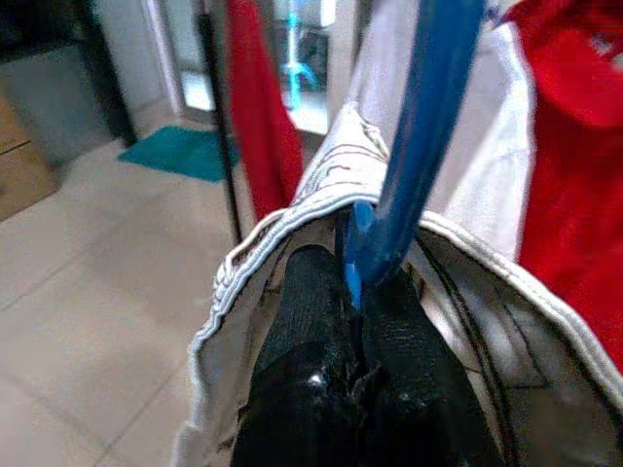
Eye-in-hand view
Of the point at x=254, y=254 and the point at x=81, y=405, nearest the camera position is the point at x=254, y=254.
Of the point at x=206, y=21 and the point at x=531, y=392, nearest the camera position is the point at x=531, y=392.
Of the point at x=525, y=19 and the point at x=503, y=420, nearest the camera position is the point at x=503, y=420.
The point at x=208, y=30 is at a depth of 563 millimeters.
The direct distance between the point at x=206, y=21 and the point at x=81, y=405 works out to 815 millimeters.
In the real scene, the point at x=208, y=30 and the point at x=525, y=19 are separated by 406 millimeters, point to point.
